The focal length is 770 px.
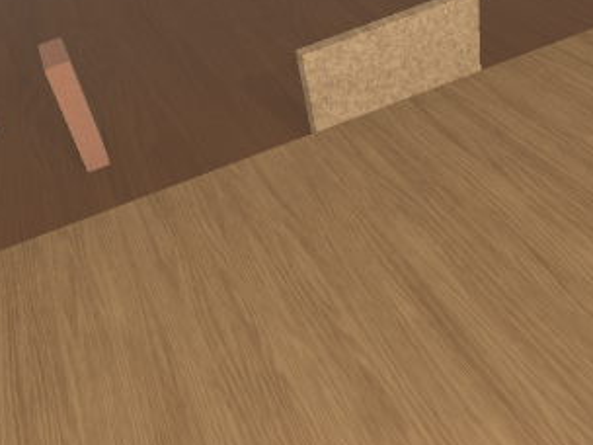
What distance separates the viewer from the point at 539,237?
0.555 meters

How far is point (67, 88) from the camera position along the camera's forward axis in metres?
1.991

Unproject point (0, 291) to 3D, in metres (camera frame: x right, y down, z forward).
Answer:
(-0.249, 0.058, 0.627)

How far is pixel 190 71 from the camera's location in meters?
2.531

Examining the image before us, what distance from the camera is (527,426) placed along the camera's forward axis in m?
0.427

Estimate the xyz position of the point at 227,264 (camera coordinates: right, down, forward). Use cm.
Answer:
(-5.5, 3.3, 59.8)

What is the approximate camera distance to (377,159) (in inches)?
26.65

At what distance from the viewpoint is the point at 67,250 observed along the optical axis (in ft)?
2.155

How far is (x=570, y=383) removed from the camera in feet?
1.463

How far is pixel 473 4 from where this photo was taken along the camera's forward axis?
1.926 metres

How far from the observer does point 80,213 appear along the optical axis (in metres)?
1.963
